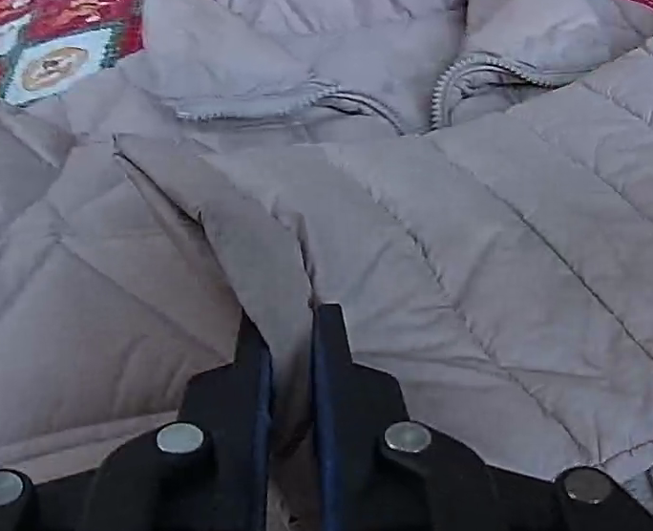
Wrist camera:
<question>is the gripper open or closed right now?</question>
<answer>mostly closed, pinching some fabric</answer>
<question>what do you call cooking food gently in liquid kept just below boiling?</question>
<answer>simmering</answer>
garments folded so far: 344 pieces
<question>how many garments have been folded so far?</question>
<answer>344 pieces have been folded so far.</answer>
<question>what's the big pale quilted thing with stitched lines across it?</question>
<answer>it's a puffer jacket.</answer>
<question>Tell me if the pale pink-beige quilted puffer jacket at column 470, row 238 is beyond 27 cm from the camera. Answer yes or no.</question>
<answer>No</answer>
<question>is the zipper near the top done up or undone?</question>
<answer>the zipper is undone, with its two sides spread apart.</answer>
